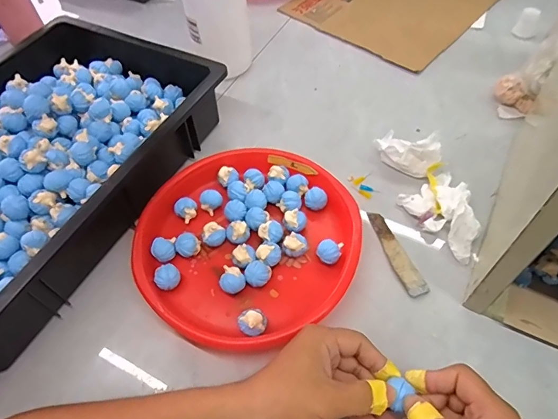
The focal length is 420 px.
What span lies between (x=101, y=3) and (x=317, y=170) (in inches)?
25.14

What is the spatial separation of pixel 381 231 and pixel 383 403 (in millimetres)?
215

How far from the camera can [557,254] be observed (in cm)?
43.3

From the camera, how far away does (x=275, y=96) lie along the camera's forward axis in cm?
65.0

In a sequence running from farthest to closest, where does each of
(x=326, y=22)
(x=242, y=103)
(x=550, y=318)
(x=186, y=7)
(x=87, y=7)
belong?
(x=87, y=7), (x=326, y=22), (x=242, y=103), (x=186, y=7), (x=550, y=318)

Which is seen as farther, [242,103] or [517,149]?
[242,103]

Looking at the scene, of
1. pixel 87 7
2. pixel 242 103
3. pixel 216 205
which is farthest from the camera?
pixel 87 7

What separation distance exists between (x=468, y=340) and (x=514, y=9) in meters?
0.627

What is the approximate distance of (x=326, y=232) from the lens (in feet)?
1.669

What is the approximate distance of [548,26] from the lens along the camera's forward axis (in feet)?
2.189

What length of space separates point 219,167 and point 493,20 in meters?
0.563

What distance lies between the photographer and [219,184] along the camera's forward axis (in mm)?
549

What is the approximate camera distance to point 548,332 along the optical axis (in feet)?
1.353

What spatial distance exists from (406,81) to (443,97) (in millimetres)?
64

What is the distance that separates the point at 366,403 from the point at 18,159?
0.435 m

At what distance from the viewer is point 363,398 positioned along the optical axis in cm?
32.8

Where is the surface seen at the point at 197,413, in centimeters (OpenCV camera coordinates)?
(-6.5, 16.1, 32.9)

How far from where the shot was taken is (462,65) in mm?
667

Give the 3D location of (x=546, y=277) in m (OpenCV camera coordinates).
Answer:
(0.279, 0.071, 0.433)

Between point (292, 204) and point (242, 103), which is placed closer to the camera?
point (292, 204)

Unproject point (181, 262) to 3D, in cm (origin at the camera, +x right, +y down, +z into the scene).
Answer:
(-11.3, 6.1, 48.1)

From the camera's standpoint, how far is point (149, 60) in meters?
0.627

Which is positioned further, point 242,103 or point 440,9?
point 440,9
